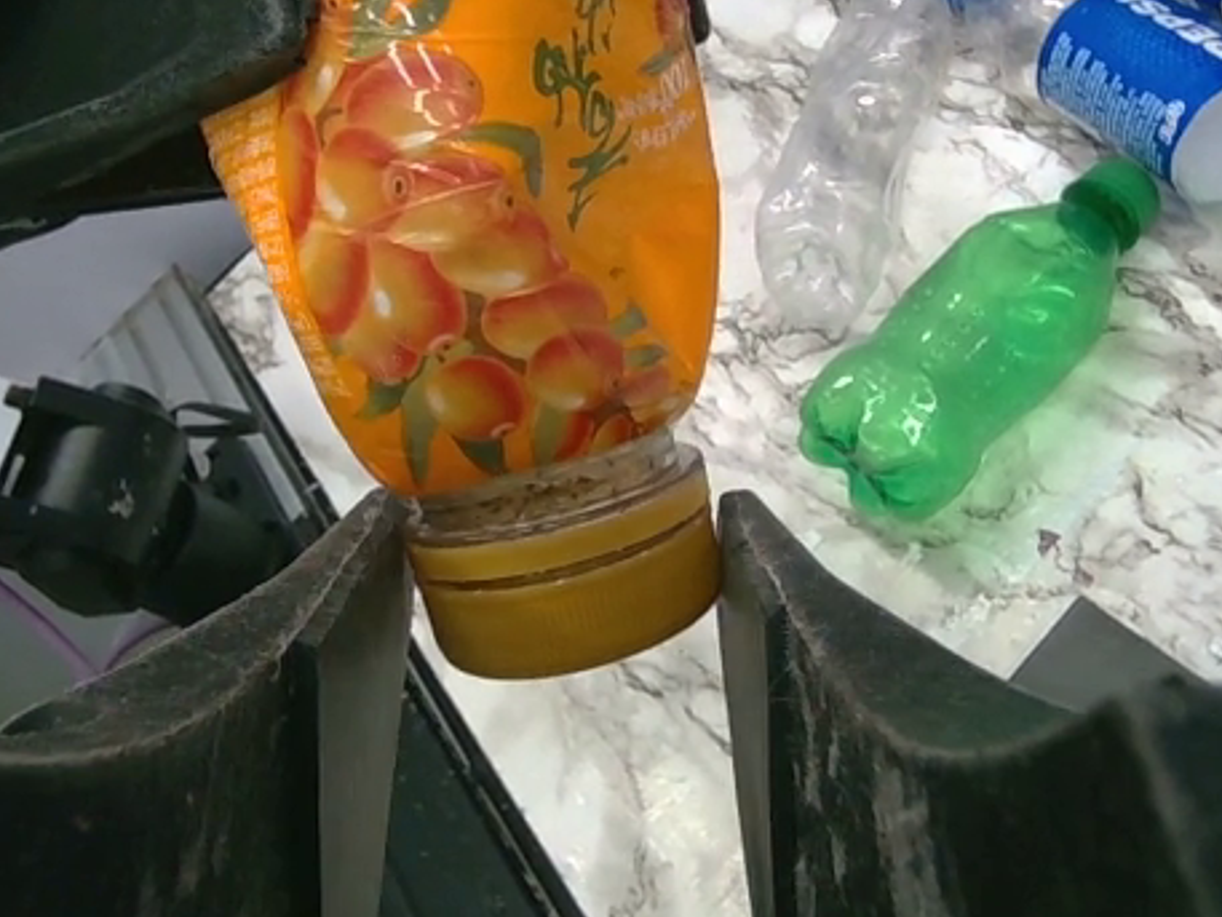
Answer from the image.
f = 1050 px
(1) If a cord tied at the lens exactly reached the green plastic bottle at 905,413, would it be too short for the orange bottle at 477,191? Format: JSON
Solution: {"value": "no"}
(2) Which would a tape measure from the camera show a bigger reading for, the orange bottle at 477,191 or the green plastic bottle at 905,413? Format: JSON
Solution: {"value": "the green plastic bottle"}
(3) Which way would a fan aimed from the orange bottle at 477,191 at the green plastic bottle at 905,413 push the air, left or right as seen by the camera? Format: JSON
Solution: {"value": "right"}
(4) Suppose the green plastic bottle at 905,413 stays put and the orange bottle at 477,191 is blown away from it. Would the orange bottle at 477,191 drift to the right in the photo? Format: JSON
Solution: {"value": "no"}
